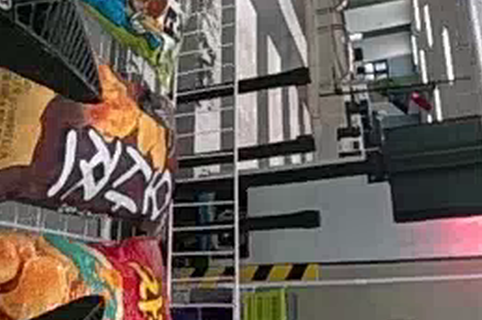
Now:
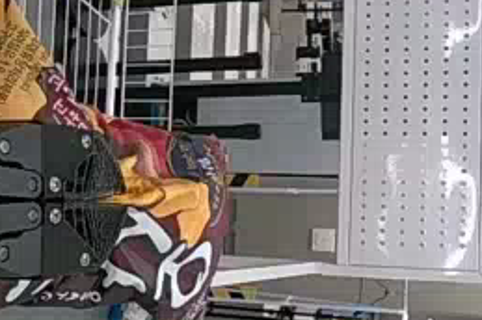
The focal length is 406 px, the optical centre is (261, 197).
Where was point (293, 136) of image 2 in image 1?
[353, 219]
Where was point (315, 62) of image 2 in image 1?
[357, 141]
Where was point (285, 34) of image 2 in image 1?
[325, 117]
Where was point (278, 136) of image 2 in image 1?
[340, 222]
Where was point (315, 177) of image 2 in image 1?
[385, 263]
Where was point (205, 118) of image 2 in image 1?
[257, 208]
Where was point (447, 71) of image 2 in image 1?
out of view
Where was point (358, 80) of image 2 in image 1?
out of view
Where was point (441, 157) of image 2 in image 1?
out of view
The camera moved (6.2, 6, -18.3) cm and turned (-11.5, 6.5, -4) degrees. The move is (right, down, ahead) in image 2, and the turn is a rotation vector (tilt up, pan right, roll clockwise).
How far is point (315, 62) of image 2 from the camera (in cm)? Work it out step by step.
Match in image 1: (357, 141)
Lens distortion: small
Corrected for the turn = (357, 141) rotated by (11.5, -6.5, 4) degrees = (319, 62)
Parallax in x = 319 − 315 = 4 px, too small to triangulate
Depth ≈ 855.9 cm
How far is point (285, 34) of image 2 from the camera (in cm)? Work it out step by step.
Match in image 1: (325, 117)
Lens distortion: small
Corrected for the turn = (325, 117) rotated by (11.5, -6.5, 4) degrees = (289, 33)
Parallax in x = 289 − 285 = 4 px, too small to triangulate
Depth ≈ 704.5 cm
